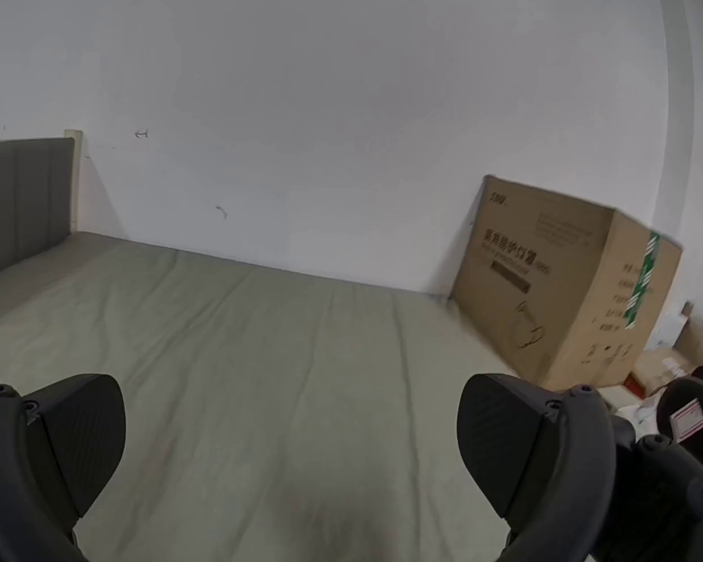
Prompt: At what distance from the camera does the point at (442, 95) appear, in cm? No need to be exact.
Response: 100

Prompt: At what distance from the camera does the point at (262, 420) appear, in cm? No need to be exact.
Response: 50

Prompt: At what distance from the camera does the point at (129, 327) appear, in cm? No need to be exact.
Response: 58

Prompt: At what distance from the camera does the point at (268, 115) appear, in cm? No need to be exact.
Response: 93

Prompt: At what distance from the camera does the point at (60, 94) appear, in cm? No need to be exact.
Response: 70

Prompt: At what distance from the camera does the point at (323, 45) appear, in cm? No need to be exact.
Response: 87

